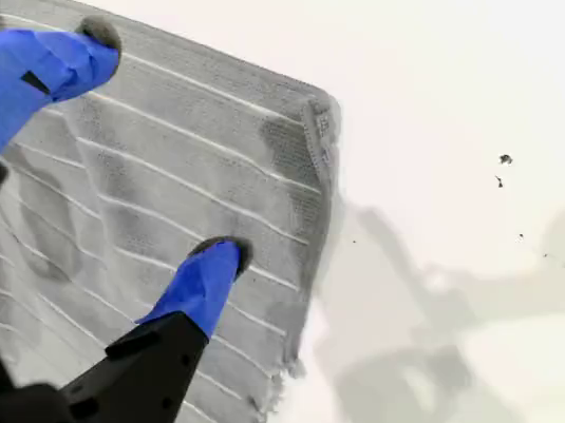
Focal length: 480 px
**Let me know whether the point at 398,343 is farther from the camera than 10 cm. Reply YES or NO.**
YES

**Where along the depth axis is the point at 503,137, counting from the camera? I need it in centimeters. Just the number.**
16.7

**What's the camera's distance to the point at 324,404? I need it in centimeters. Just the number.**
23.4

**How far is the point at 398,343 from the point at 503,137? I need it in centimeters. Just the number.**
9.4

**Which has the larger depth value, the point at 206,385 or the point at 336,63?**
point at 206,385

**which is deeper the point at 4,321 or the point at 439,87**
point at 4,321

